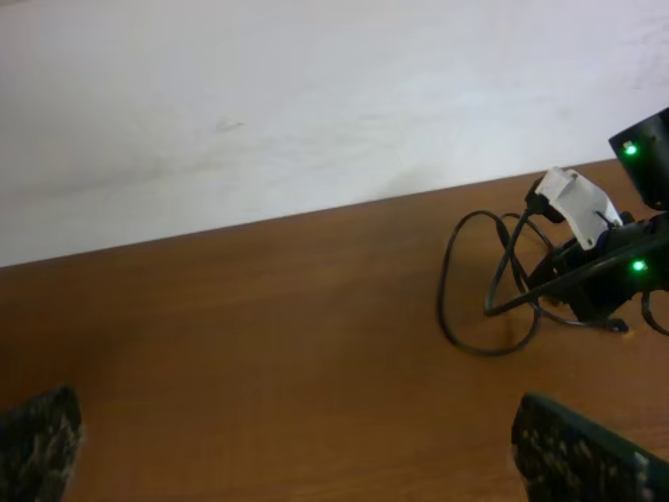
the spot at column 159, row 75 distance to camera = 518 mm
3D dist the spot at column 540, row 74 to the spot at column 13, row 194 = 729 mm
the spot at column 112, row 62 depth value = 498 mm
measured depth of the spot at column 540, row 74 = 587 mm
